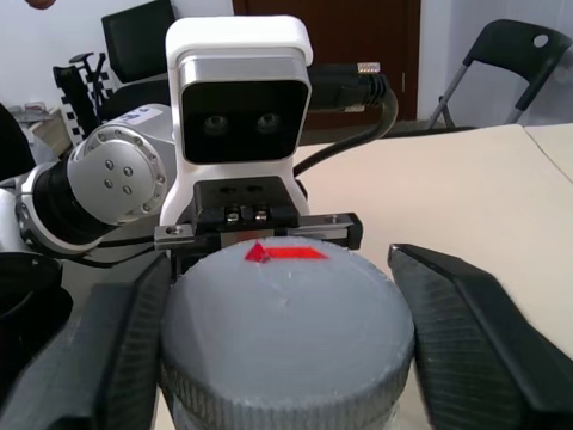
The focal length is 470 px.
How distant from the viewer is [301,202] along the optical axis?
0.635 feet

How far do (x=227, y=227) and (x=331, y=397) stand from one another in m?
0.091

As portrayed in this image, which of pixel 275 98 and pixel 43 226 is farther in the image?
pixel 43 226

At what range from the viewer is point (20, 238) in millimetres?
296

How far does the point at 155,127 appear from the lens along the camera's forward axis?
0.254m

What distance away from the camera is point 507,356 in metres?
0.063

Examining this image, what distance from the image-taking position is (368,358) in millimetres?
78

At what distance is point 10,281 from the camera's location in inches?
11.67

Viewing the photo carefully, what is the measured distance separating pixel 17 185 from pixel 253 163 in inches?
8.23

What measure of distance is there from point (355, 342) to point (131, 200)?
0.209 metres

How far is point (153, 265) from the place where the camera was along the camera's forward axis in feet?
0.273

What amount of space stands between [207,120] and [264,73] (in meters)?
0.024

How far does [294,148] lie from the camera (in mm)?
173

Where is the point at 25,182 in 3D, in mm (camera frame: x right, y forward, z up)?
(-170, 294, 22)

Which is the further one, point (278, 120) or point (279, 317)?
point (278, 120)

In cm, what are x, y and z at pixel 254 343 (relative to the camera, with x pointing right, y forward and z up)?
(-0.5, 8.0, -2.2)

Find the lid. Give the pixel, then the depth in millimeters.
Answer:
(283,325), 83 millimeters

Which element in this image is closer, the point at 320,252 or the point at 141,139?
the point at 320,252
